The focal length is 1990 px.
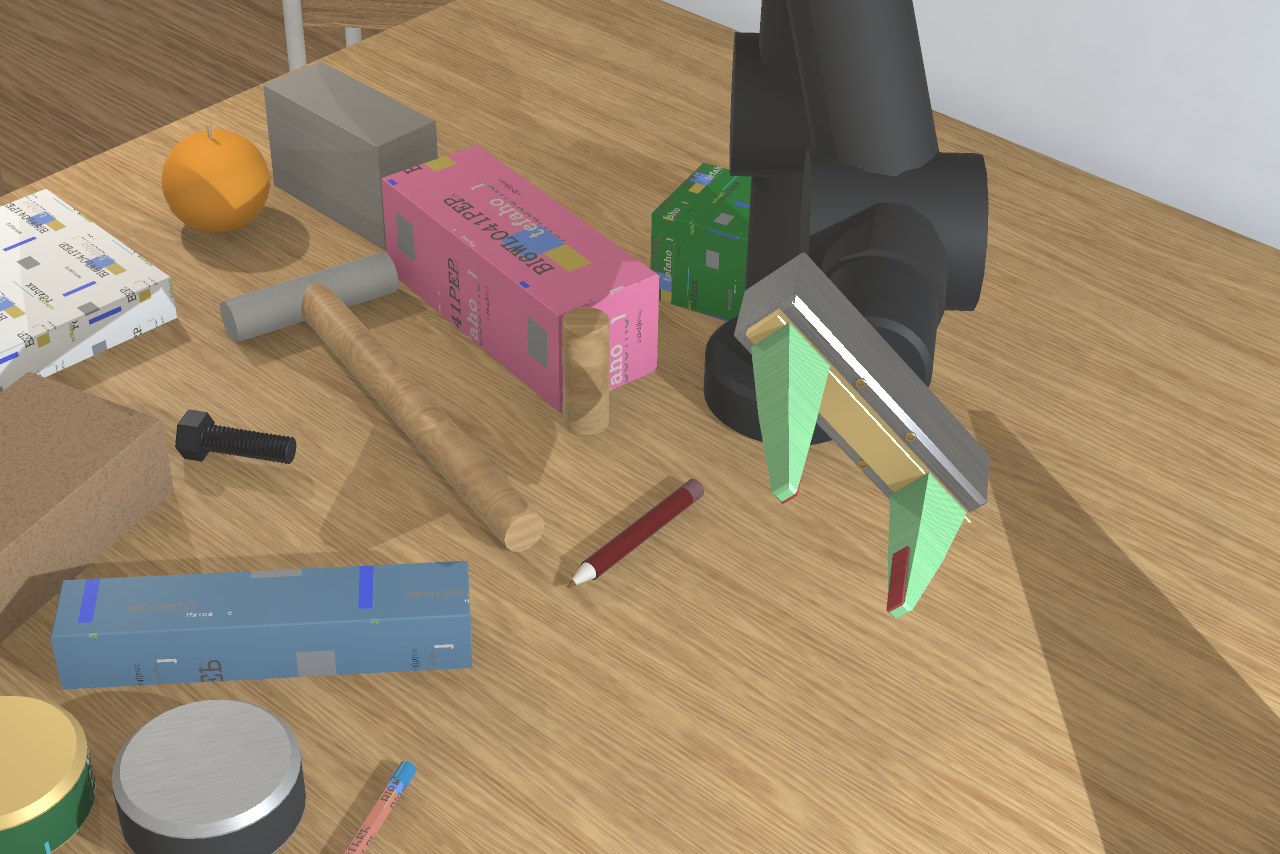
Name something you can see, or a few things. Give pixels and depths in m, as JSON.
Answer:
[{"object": "can", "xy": [210, 781], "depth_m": 0.896}, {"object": "cylinder", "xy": [586, 370], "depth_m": 1.131}]

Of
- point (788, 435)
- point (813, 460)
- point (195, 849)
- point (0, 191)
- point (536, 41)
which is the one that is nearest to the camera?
point (788, 435)

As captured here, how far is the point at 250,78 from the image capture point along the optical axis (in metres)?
3.371

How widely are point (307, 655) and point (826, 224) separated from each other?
1.093ft

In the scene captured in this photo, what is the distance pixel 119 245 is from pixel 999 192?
1.963 feet

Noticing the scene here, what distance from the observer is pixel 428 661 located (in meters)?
1.000

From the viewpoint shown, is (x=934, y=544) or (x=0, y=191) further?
(x=0, y=191)

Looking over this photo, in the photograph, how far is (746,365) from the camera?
45.66 inches

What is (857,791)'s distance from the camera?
37.17 inches

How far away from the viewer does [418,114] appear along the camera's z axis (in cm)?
130.5

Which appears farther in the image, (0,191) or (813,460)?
(0,191)

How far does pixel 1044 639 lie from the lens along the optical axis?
1029 millimetres

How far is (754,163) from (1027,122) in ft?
1.445

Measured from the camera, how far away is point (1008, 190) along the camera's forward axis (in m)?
1.393

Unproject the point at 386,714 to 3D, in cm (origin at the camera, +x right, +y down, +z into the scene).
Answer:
(-12.5, 14.2, 98.0)

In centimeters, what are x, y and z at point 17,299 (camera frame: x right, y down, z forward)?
(-38.0, -7.8, 121.2)

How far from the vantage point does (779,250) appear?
1.099 metres

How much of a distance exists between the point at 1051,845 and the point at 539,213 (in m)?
0.512
